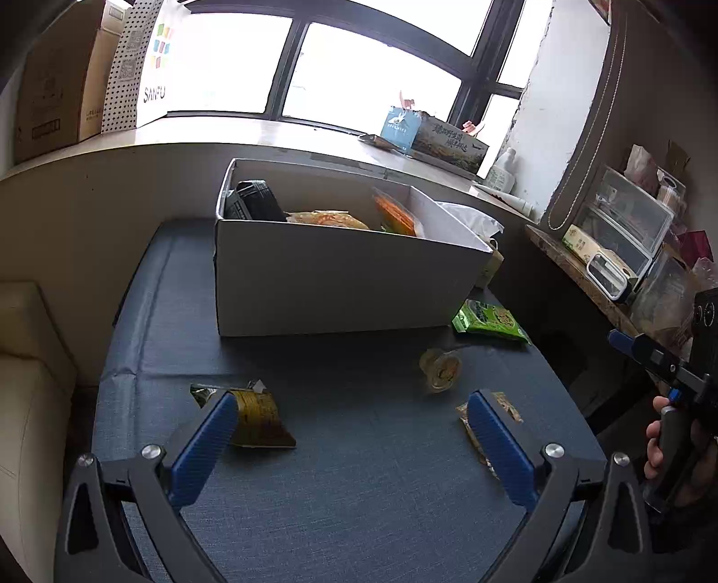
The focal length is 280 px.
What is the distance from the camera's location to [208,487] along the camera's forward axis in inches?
5.22

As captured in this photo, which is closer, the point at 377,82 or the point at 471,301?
the point at 471,301

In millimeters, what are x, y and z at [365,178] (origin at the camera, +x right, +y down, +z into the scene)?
(10, -173, 401)

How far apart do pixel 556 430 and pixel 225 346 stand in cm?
40.2

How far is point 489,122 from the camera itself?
0.89 m

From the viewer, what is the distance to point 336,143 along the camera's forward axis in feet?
1.91

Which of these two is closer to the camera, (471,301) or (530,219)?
(471,301)

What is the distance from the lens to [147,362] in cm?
18.7

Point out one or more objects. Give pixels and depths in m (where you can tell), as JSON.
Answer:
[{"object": "brown-yellow packet", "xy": [260, 421], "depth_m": 0.164}, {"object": "blue tabletop", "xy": [369, 495], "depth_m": 0.164}, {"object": "flat wrapper", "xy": [507, 403]}]

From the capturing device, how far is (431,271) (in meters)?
0.28

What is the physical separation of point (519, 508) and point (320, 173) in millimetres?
473

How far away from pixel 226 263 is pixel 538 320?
1354 mm

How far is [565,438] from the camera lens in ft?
0.83

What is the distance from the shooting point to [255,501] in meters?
0.14

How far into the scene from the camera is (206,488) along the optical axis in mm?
131

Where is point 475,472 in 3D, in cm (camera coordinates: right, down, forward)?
(10.8, 16.3, 19.8)

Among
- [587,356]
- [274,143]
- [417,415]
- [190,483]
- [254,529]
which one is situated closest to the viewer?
[190,483]

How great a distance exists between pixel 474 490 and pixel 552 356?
1.27 meters
